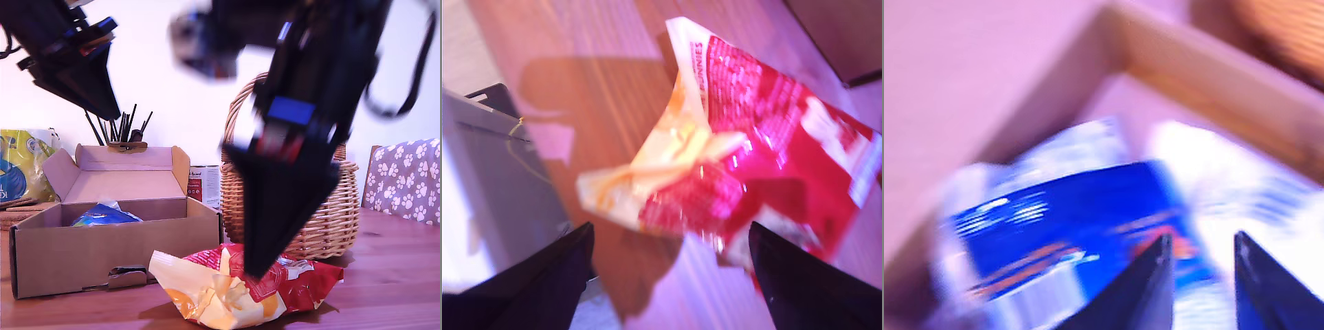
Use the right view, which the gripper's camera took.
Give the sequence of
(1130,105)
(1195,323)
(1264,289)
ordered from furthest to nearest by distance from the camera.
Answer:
(1130,105) > (1195,323) > (1264,289)

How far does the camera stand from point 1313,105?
0.860 ft

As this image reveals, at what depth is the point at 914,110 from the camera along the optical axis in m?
0.289

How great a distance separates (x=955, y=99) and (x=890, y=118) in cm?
3.0

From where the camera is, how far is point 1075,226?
273 mm

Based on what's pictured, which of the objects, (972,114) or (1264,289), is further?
(972,114)

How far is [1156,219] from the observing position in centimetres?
27.6

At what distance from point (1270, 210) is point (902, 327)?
0.184 m

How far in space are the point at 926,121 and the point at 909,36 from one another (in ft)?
0.151

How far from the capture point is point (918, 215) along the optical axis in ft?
0.906

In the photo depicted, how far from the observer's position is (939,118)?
0.288m

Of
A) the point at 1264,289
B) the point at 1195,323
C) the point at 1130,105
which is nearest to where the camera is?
the point at 1264,289

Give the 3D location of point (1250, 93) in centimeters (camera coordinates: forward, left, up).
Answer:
(29.0, -7.7, 3.7)

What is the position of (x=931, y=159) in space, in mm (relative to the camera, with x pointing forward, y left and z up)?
(283, 80, 3)

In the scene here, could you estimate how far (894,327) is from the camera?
0.927ft

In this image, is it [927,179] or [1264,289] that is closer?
[1264,289]

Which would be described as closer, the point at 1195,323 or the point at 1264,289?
the point at 1264,289

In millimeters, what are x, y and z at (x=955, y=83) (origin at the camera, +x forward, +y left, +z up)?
(292, 73, 41)

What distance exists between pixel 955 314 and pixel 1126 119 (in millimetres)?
140

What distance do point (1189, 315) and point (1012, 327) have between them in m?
0.078

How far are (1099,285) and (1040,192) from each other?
5.4 centimetres

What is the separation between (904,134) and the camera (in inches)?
11.26

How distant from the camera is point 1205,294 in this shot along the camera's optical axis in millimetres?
261
